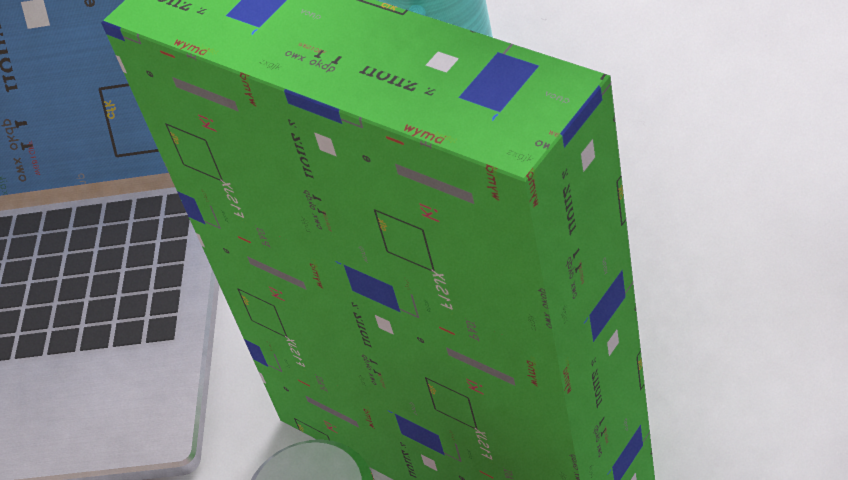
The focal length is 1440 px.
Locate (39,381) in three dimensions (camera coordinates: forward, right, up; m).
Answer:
(0.787, -0.210, -0.077)

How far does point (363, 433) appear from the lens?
69.8 cm

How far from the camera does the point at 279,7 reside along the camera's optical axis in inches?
21.16

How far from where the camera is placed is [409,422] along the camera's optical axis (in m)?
0.654

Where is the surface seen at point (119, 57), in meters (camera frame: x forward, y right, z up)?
(0.564, -0.119, 0.071)

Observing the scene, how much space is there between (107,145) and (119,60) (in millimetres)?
305

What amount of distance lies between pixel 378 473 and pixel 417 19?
285mm

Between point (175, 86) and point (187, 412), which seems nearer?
point (175, 86)

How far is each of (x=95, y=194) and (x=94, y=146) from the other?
31mm

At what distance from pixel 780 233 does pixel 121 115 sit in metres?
0.387

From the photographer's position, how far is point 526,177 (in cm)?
45.8

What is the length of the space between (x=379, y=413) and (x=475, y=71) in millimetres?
225

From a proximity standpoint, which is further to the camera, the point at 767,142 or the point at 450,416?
the point at 767,142

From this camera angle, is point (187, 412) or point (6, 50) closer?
point (187, 412)

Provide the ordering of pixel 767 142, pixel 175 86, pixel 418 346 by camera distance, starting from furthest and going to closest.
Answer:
pixel 767 142 → pixel 418 346 → pixel 175 86

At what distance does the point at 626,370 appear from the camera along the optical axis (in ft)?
1.943

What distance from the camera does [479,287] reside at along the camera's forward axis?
52.5 centimetres

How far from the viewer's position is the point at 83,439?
0.756 m

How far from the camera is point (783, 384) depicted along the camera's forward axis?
716mm

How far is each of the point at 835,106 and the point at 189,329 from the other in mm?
390

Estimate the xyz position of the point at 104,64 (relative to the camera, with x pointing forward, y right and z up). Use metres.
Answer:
(0.844, -0.187, 0.103)

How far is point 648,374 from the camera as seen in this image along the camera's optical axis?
73.4 centimetres

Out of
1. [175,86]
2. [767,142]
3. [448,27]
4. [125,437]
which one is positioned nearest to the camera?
[448,27]
